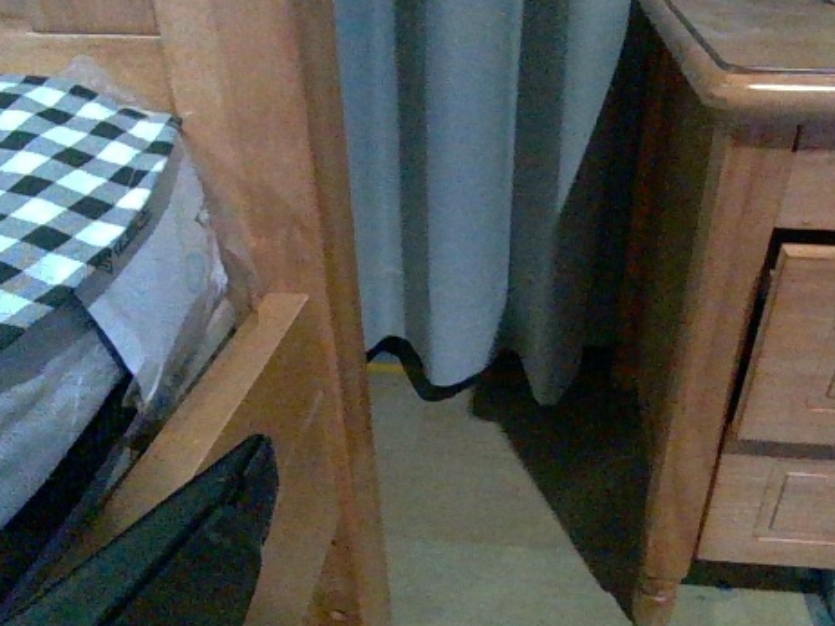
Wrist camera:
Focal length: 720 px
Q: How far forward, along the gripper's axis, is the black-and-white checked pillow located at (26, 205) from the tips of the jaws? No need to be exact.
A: Roughly 15 centimeters.
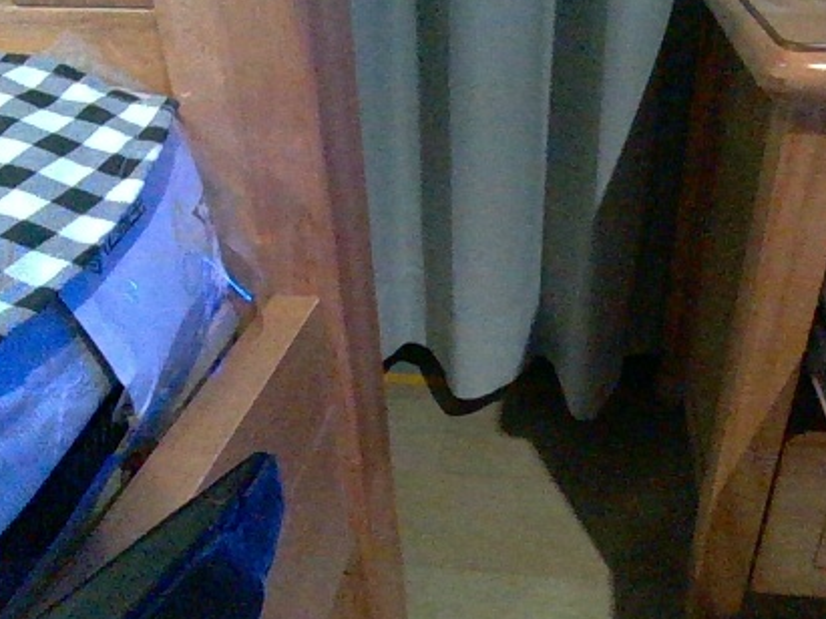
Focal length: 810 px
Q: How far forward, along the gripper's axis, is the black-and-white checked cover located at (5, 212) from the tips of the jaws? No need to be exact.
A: Roughly 15 centimeters.
